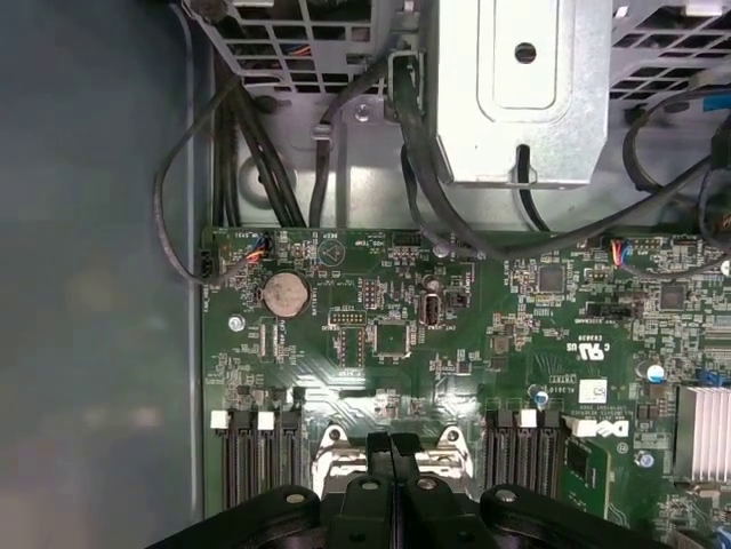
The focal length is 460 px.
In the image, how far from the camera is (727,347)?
0.213m

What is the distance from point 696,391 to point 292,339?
0.186 metres

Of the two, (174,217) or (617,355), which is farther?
(617,355)

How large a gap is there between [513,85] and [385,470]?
0.373 ft

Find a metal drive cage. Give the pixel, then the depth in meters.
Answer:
(514, 93), 0.125 meters

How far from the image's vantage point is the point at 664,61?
0.168 metres

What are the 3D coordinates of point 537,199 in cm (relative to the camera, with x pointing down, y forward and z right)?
(-3.9, 22.1, 8.5)

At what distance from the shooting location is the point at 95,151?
0.132m

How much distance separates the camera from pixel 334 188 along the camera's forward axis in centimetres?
22.2

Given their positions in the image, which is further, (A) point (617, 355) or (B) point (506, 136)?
(A) point (617, 355)

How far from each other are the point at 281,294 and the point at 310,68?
3.77 inches

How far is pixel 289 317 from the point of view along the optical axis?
0.689 feet

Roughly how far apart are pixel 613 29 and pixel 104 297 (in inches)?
7.13

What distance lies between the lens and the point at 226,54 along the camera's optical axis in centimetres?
16.9

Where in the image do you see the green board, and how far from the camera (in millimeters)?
(378, 343), 212 millimeters

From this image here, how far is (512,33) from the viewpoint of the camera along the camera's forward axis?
4.88 inches

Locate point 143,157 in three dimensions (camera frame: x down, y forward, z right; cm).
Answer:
(-4.3, 15.9, -7.8)

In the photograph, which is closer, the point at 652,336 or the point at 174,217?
the point at 174,217

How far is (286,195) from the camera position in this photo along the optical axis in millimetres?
218
